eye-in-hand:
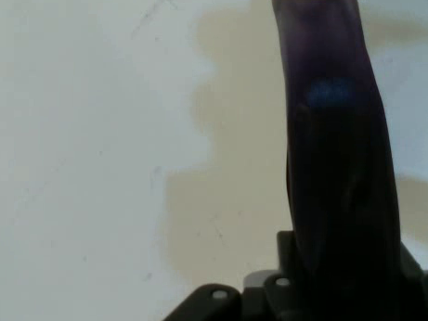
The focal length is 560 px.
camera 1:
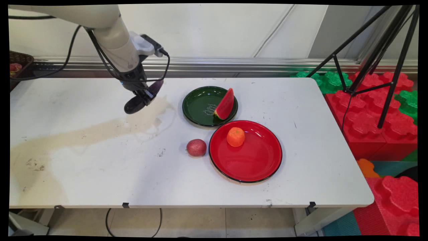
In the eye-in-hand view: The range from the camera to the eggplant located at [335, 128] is 0.151m.
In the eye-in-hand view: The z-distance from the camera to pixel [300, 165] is 0.155m.
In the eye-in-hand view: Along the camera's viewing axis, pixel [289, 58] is 0.163m out.
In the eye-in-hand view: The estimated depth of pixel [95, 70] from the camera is 0.343m.
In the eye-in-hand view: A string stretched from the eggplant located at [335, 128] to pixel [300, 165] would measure 0.014m.
